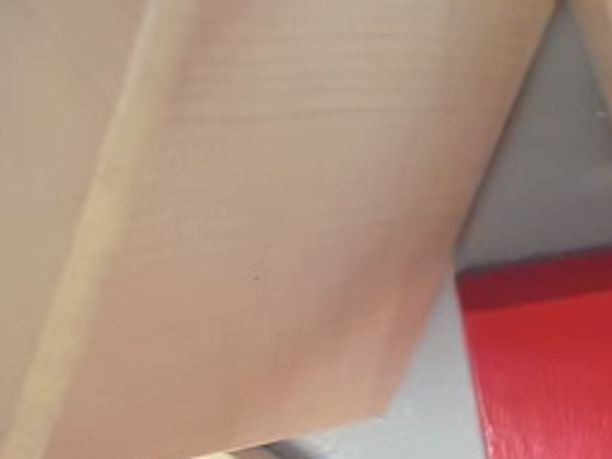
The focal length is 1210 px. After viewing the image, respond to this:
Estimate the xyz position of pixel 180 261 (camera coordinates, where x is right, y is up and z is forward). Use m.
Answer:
(-0.009, -0.002, 0.085)

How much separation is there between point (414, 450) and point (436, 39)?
0.146 feet

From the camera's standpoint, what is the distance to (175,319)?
3.45 inches

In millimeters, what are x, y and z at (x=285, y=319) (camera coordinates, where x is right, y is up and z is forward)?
(-2, -7, 96)

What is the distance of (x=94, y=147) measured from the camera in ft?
0.26

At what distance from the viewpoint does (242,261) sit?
0.09m

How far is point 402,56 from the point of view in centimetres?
8.9

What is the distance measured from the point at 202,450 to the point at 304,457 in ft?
0.07

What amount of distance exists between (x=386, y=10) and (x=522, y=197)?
29mm

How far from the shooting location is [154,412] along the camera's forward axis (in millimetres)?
91

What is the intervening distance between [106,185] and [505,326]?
39 mm

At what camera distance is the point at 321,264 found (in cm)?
9.5

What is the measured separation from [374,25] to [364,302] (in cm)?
2.6

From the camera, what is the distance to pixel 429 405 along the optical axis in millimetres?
116

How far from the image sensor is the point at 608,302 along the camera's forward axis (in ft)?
0.33

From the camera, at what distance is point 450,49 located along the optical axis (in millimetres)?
93

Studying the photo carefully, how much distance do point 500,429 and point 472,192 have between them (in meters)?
0.02

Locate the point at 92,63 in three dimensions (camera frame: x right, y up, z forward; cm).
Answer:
(-1.4, 1.1, 7.8)
